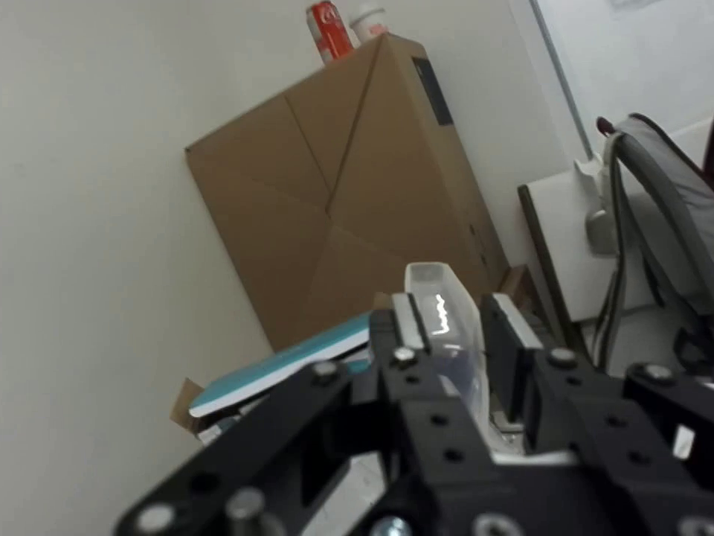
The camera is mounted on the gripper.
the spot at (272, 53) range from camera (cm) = 140.2
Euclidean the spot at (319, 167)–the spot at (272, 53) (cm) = 47.3
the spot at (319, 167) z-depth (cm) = 111.2
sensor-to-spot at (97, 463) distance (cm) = 82.9
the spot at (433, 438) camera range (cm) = 9.4
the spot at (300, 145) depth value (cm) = 111.6
